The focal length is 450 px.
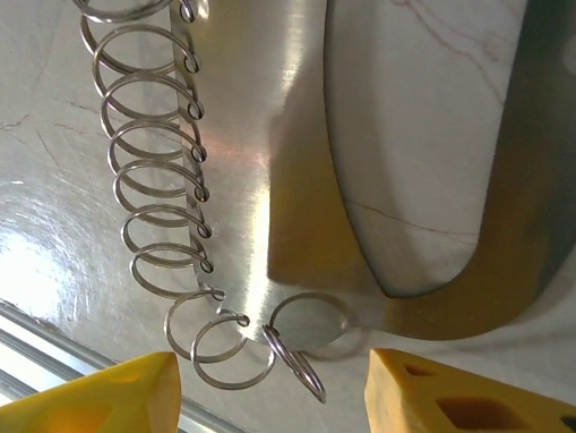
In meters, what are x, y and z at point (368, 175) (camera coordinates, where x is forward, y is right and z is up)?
(0.092, 0.016, 0.008)

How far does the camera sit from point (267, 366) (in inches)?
5.01

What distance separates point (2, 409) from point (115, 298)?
7.5cm

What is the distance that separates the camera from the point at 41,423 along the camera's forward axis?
6.6 centimetres

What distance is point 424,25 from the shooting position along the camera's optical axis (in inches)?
2.99

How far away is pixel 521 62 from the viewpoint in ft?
0.24

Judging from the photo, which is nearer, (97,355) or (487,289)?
(487,289)

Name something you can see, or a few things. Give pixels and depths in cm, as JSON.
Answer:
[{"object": "flat metal plate", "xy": [258, 82], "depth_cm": 9.2}]

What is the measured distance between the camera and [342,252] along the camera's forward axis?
101mm

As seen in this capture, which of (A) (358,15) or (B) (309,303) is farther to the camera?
(B) (309,303)

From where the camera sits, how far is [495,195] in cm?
8.4

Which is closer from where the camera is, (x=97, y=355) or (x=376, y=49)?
(x=376, y=49)

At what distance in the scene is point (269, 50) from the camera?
8.8 cm

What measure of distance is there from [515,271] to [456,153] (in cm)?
2.6

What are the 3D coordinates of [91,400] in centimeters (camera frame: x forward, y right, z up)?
(7.1, -3.2, -3.0)

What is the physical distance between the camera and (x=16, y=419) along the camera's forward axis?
0.06 metres

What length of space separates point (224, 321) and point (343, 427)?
45mm
